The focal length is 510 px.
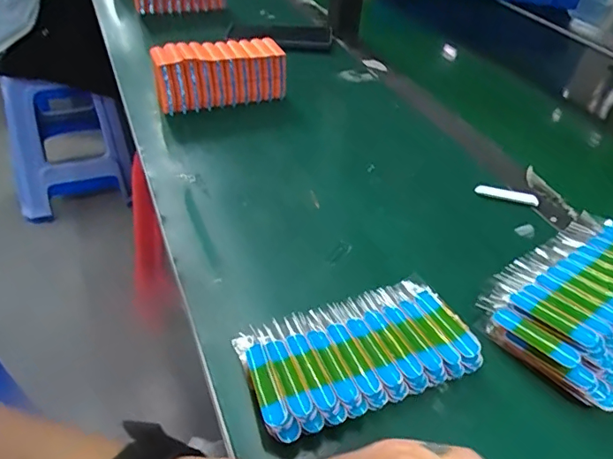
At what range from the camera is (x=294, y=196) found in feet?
1.64

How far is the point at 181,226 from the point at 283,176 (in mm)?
120

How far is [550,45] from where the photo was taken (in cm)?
114.3

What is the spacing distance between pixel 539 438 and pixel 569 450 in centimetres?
1.8

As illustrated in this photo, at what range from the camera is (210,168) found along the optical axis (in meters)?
0.55

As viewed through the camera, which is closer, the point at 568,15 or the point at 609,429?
the point at 609,429

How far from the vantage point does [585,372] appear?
1.090ft

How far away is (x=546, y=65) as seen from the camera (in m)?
1.17

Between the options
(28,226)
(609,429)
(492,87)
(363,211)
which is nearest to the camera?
(609,429)

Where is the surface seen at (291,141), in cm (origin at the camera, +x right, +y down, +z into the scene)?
(-1.8, -10.2, 59.9)

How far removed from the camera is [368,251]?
1.489ft

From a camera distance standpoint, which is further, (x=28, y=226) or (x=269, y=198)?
(x=28, y=226)

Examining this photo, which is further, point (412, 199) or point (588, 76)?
point (588, 76)

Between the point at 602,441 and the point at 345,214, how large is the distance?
10.39 inches

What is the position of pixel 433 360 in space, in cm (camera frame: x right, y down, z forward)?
(8.5, 8.8, 34.5)

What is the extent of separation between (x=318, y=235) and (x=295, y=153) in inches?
5.64

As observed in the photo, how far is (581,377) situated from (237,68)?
1.620 feet

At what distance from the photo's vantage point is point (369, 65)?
0.77 m

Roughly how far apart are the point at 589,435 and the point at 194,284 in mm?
295

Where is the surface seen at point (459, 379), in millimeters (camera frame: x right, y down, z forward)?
(106, 104, 355)

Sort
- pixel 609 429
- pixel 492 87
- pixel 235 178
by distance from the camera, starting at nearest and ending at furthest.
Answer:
1. pixel 609 429
2. pixel 235 178
3. pixel 492 87

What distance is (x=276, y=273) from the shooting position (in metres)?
0.42

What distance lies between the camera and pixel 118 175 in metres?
1.45
